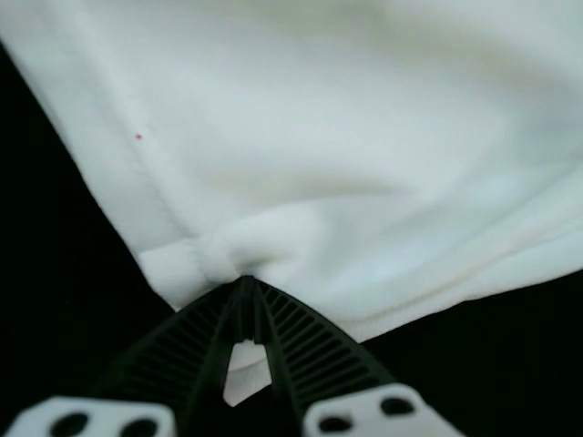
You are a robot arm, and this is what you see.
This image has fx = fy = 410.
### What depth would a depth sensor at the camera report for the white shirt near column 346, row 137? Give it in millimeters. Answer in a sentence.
Measured from the camera, the white shirt near column 346, row 137 is 115 mm away.

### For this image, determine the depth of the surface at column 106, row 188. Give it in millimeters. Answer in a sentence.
From the viewpoint of this photo, the surface at column 106, row 188 is 129 mm away.

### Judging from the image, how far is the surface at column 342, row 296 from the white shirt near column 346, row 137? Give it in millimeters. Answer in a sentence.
The segment joining the surface at column 342, row 296 and the white shirt near column 346, row 137 has a length of 62 mm.

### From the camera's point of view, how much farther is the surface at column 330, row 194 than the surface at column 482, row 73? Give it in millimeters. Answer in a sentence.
Behind the surface at column 482, row 73, at a greater camera distance, sits the surface at column 330, row 194, by 21 mm.

